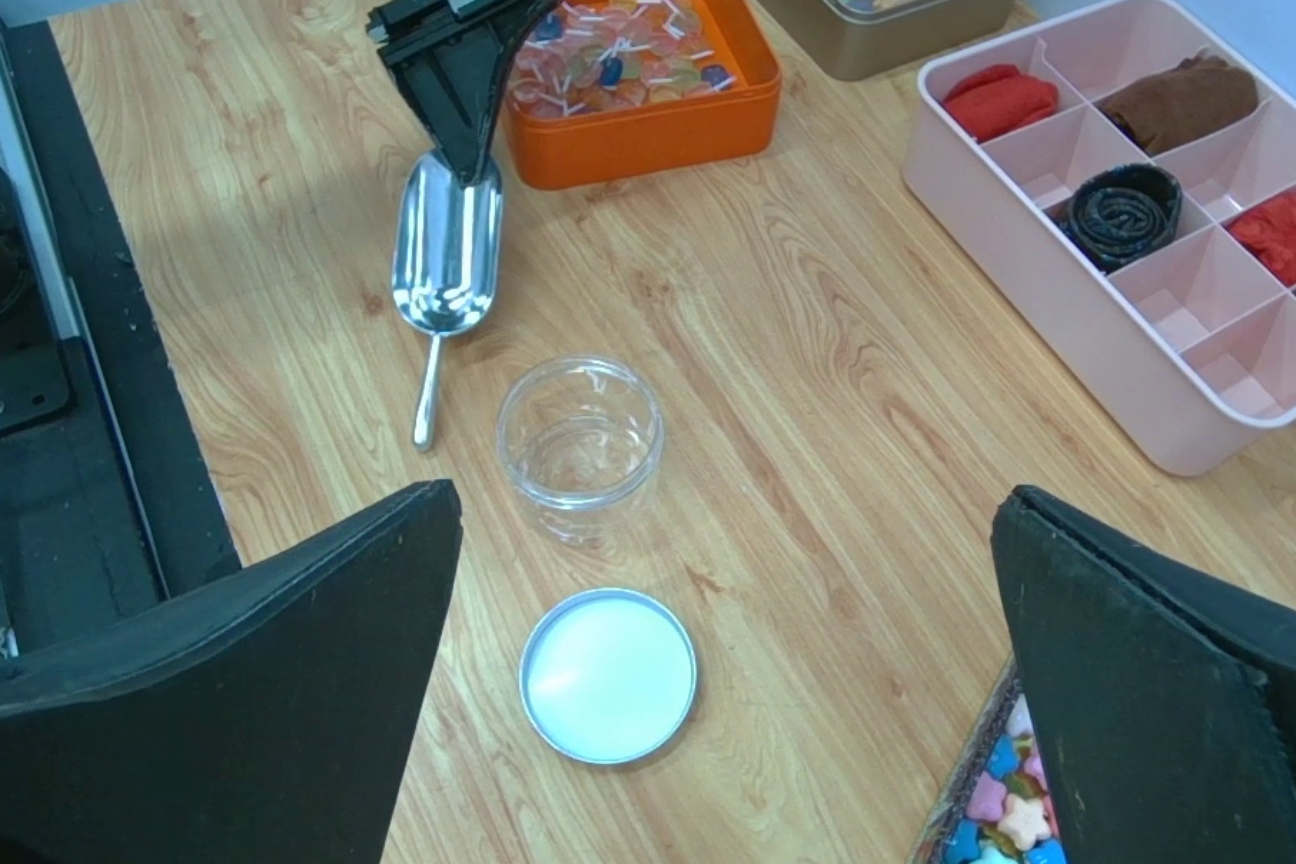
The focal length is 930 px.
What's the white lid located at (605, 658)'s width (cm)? I'd estimate 8.6 centimetres.
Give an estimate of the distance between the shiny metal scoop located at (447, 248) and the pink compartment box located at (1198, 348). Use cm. Around 43.5 centimetres, point to point.
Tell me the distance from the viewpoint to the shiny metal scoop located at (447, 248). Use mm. Looks like 522 millimetres.
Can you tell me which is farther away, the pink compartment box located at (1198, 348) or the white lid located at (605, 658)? The pink compartment box is more distant.
